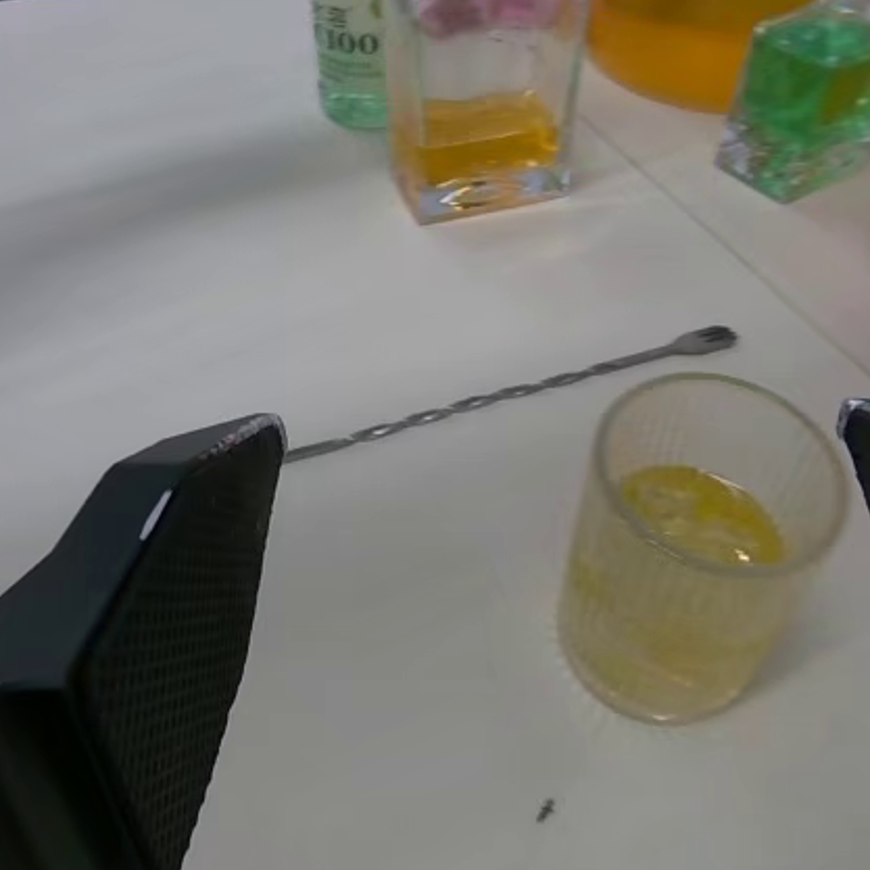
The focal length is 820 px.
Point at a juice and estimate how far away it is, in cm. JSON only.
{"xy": [664, 635], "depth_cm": 22.8}
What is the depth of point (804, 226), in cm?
45.8
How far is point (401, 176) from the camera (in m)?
0.445
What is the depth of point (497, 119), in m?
0.419
